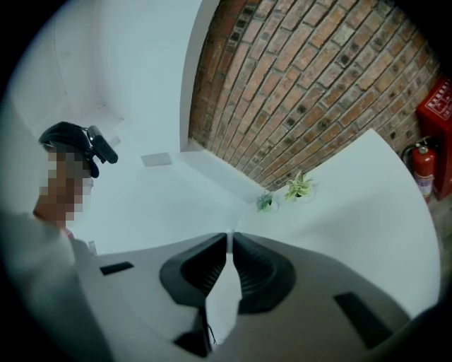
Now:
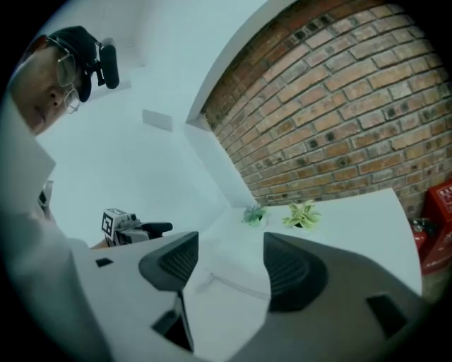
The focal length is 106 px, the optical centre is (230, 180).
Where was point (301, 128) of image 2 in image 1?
[274, 114]
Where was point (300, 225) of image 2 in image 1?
[299, 195]
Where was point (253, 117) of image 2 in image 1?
[233, 123]
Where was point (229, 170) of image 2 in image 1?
[233, 174]
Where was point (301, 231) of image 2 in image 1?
[302, 199]
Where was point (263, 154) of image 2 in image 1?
[254, 149]
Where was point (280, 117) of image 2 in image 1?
[253, 113]
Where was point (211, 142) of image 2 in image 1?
[208, 157]
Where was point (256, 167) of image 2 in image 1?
[254, 162]
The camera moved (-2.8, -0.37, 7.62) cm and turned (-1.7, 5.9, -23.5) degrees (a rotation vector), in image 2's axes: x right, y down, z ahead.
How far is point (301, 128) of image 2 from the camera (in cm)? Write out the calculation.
Match in image 1: (274, 114)
Lens distortion: too large to triangulate
Depth by eye ≈ 38.1 cm
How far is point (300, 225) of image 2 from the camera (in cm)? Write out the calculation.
Match in image 1: (299, 195)
Lens distortion: too large to triangulate
Depth by eye ≈ 22.5 cm
